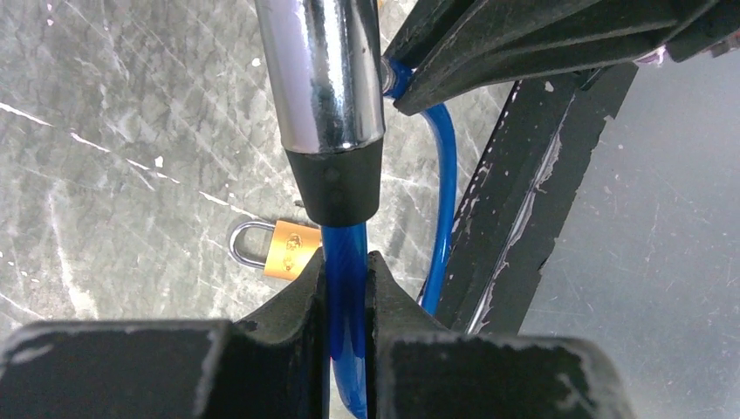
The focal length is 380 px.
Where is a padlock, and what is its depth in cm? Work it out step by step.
Pixel: (297, 239)
Endpoints: (267, 275), (279, 221)
Size in pixels = √((279 - 267)² + (275 - 221)²) = 55 px
Real size ≈ 4.6 cm
Depth = focal length × real size / size in pixels = 380 × 4.6 / 55 = 31.8 cm
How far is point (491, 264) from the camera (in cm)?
38.0
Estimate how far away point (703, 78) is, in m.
0.44
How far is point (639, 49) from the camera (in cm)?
11.1
